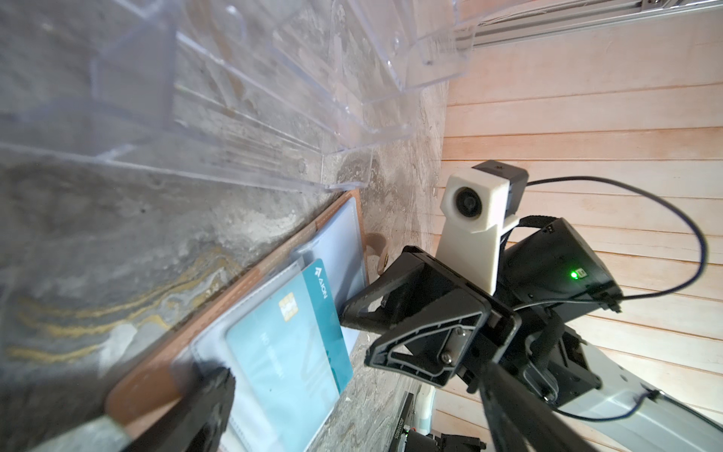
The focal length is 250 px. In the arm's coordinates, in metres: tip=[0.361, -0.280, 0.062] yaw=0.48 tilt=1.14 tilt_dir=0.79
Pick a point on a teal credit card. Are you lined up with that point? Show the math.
Teal credit card: at (287, 347)
Going straight down, the gripper lands at: (268, 343)
Offset right in the image ≈ 0.012 m
Offset up in the image ≈ -0.010 m
Image right, in the arm's axes = (cos(yaw), sin(yaw)) = (cos(0.48), sin(0.48)) = (0.887, 0.462)
Image up, in the arm's axes = (-sin(yaw), cos(yaw)) = (-0.462, 0.887)
Move = offset right * image right + offset up * image up = 0.012 * (0.887, 0.462) + (-0.010) * (-0.462, 0.887) = (0.015, -0.003) m
Goal = tip + move = (0.361, -0.280) + (0.015, -0.003) = (0.376, -0.283) m
Distance to move = sqrt(0.015^2 + (-0.003)^2) = 0.015 m
Lined up (within 0.02 m)? 0.015 < 0.02, so yes
